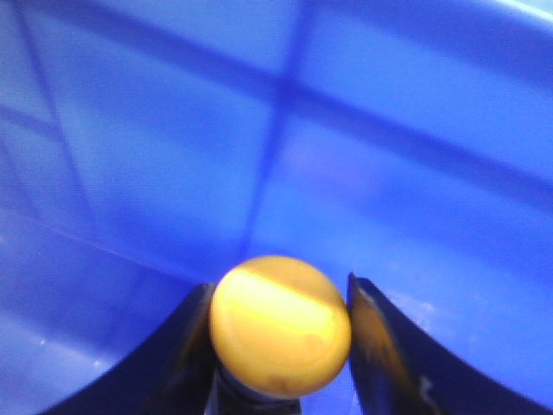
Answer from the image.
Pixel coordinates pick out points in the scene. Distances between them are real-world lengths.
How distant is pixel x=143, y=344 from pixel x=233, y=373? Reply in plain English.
2.0 centimetres or so.
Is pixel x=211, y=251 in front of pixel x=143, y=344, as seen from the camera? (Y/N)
N.
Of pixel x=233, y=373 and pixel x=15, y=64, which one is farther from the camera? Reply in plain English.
Pixel x=15, y=64, by depth.
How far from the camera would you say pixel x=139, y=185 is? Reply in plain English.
I'd say 14.5 centimetres.
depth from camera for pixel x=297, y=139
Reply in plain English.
Around 10.2 centimetres.
